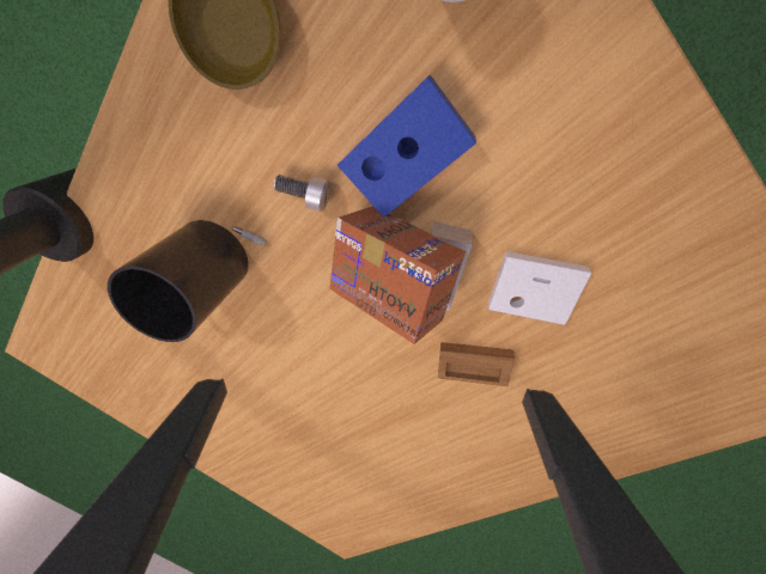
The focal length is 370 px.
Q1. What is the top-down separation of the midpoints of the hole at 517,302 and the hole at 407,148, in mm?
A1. 184mm.

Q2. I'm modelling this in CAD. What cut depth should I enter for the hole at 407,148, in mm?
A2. 22mm.

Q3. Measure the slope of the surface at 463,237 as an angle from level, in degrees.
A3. 89 degrees.

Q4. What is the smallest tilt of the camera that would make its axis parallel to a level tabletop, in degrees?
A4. 56 degrees.

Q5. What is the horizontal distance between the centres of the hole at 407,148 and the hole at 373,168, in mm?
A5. 33mm.

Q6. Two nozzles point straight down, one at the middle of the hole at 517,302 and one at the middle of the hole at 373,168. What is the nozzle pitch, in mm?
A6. 190mm.

